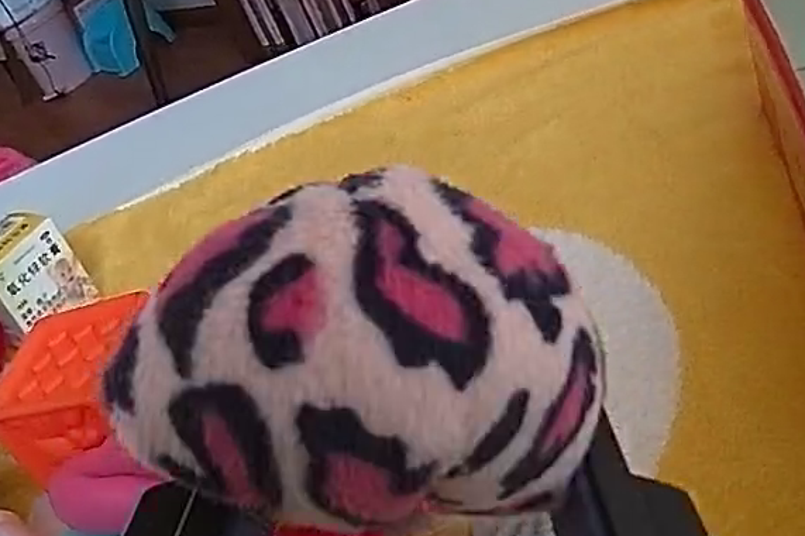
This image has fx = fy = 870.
- How wide does the pink-and-black leopard plush ball at (361,356) measure?
(a) 3.6 cm
(b) 2.2 cm
- (a) 3.6 cm
- Okay, the small orange block at (41,412) versus the pink-and-black leopard plush ball at (361,356): which one's closer to the camera?
(a) the pink-and-black leopard plush ball
(b) the small orange block
- (a) the pink-and-black leopard plush ball
- From end to end, how long is the pink-and-black leopard plush ball at (361,356)?
(a) 0.6 cm
(b) 5.2 cm
(c) 1.3 cm
(d) 2.6 cm
- (b) 5.2 cm
